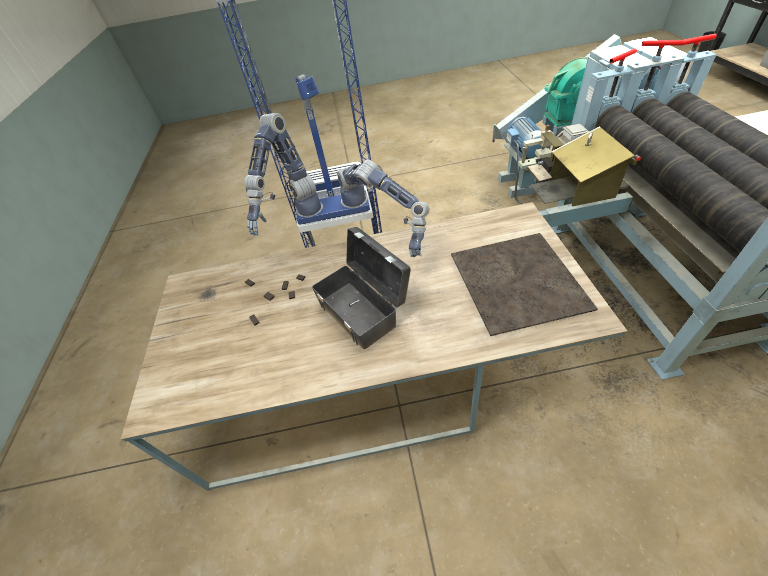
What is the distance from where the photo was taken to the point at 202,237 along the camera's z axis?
3749mm

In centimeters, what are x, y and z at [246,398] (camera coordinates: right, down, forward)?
(-58.3, 46.8, 165.7)

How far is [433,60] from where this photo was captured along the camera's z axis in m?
5.66

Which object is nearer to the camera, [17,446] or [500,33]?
[17,446]

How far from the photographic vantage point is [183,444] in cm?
237.8

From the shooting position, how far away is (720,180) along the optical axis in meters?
1.87

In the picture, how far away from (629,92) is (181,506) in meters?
3.60

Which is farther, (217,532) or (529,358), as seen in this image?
(529,358)

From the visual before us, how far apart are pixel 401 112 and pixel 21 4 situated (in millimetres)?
3784

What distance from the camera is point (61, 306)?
319.8 centimetres

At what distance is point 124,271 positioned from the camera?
354.4 centimetres

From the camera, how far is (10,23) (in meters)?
3.29

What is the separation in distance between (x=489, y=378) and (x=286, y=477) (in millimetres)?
1322

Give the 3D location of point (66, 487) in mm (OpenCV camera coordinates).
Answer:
(-1857, 1167, 2285)

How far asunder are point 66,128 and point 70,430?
2856 mm

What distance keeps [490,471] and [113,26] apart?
20.657 ft

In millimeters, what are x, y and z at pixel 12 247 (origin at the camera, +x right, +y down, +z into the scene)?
(-2722, -297, 2863)

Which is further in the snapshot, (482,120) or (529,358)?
(482,120)

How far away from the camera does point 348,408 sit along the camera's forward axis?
240.8 centimetres

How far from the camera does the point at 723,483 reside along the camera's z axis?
1.92 m

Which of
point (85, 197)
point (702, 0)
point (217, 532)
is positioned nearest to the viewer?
point (217, 532)

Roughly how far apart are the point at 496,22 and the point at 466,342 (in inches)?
218.51

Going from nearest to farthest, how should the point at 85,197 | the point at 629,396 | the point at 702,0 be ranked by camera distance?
1. the point at 629,396
2. the point at 85,197
3. the point at 702,0
